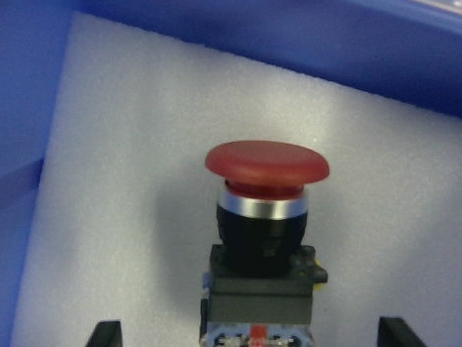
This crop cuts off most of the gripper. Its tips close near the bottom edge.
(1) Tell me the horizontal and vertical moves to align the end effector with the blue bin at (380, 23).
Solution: 3.4 centimetres right / 10.0 centimetres up.
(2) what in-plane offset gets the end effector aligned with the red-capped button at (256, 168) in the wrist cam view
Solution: 0.1 centimetres right / 5.9 centimetres up.
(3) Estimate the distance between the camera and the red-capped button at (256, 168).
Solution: ~13.9 centimetres.
